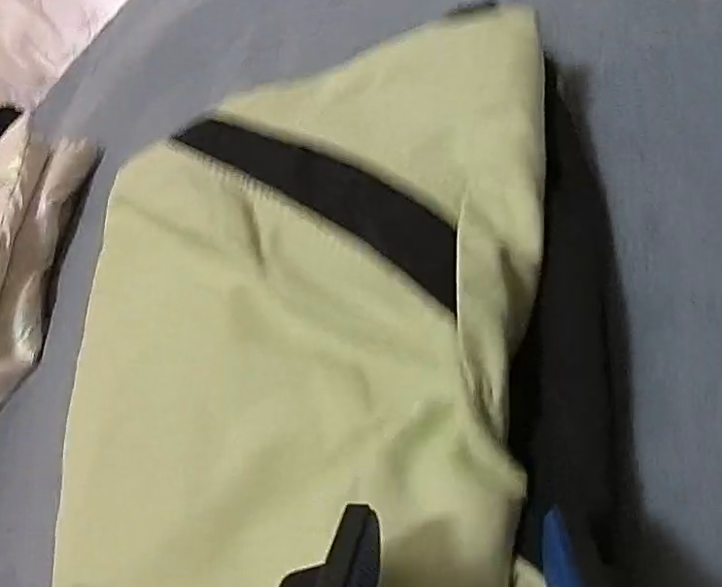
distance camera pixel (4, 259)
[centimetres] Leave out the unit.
51.2
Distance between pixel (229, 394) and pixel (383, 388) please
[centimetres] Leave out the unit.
5.5
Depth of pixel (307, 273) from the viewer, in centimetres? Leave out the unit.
19.1
